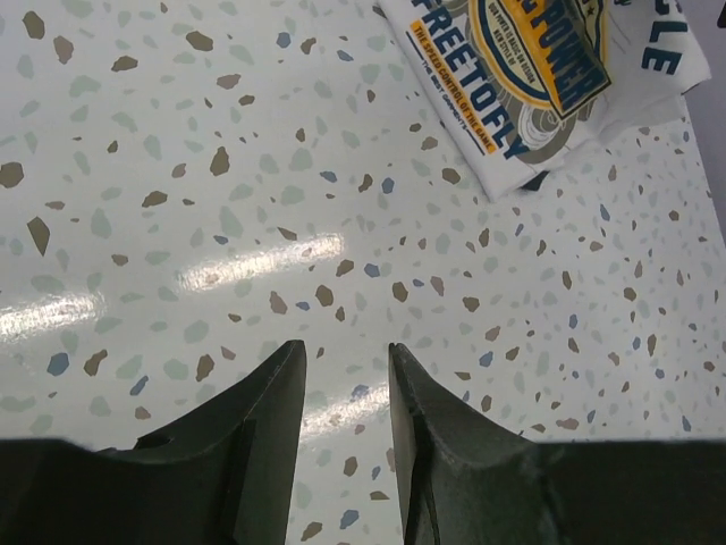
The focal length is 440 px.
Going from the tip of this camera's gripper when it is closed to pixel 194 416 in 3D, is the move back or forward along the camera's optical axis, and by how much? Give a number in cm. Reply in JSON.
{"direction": "back", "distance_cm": 6.4}

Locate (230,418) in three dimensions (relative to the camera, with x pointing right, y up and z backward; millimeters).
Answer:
(-26, -27, -83)

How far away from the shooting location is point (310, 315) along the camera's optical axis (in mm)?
372

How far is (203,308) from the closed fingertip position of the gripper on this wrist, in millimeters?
227

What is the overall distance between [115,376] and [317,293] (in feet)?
0.530

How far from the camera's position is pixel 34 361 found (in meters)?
0.297

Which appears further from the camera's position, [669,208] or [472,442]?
[669,208]

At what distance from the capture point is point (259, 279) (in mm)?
359

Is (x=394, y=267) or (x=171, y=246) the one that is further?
(x=394, y=267)

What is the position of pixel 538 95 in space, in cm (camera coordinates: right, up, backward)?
(16.4, 17.6, -42.9)

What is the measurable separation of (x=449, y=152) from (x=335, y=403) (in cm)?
26.4

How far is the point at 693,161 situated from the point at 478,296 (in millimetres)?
401

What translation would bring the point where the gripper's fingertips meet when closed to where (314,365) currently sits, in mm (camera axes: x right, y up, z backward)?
(-38, -50, -221)

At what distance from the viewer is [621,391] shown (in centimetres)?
49.6

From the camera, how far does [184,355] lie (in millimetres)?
332

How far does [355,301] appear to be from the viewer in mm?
388

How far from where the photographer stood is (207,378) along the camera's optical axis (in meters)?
0.337

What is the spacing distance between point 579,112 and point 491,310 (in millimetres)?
215

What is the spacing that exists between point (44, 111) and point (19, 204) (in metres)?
0.070

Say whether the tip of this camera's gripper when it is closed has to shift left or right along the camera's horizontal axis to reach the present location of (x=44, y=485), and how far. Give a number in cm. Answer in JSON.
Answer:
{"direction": "left", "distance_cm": 1.6}

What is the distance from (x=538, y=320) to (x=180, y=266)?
0.348m

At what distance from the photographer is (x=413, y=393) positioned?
3.79 inches

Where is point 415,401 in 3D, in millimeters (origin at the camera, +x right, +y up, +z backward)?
(9, -26, -92)

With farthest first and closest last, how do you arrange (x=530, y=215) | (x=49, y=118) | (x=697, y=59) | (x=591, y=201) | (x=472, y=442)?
(x=591, y=201)
(x=530, y=215)
(x=697, y=59)
(x=49, y=118)
(x=472, y=442)

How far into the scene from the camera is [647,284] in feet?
1.739

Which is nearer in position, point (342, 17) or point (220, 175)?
point (220, 175)

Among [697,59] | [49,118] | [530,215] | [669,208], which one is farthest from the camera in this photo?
[669,208]
